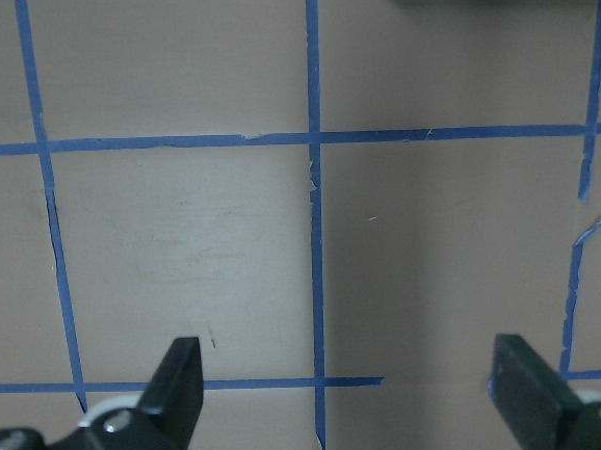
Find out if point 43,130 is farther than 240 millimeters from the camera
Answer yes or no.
yes
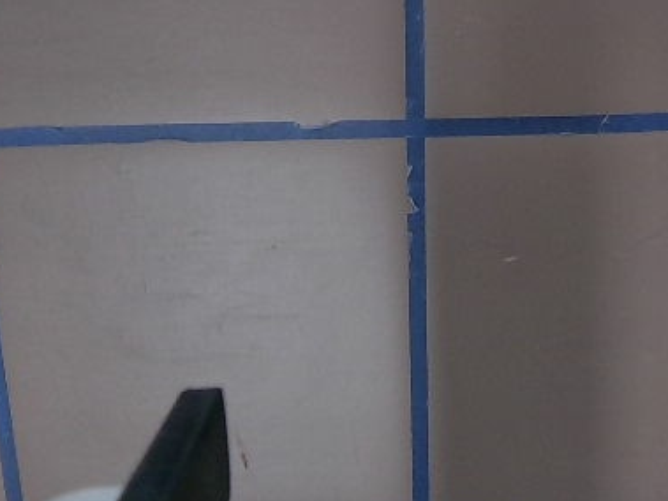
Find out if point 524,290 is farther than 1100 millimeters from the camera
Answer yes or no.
no
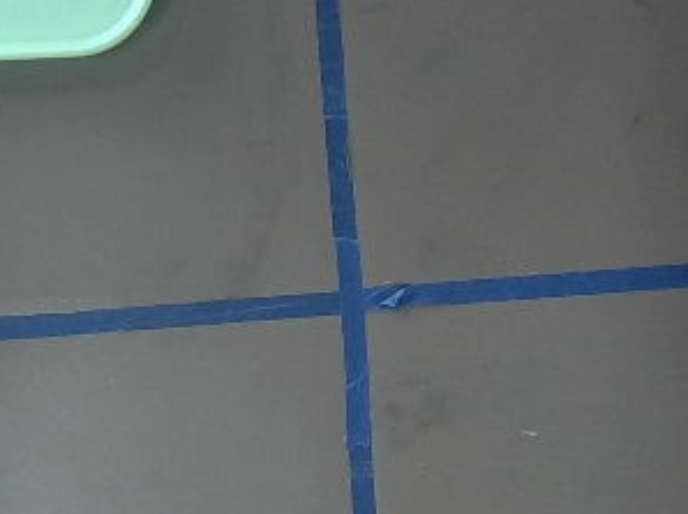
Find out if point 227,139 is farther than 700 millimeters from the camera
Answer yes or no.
no
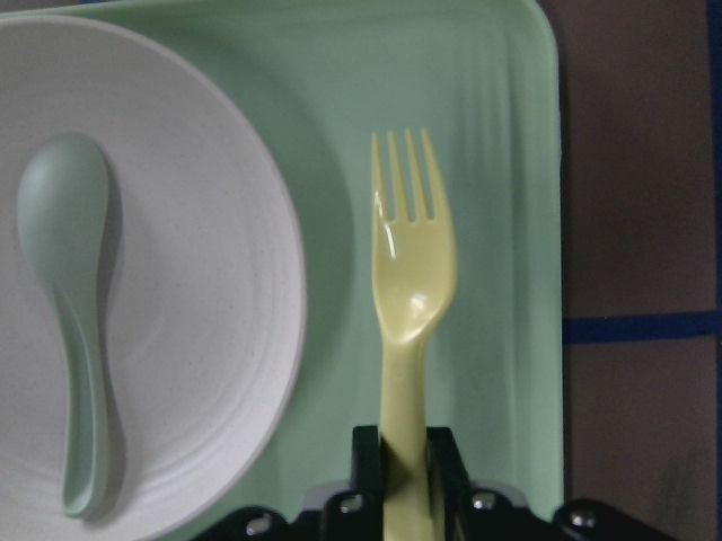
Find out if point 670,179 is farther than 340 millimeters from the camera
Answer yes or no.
no
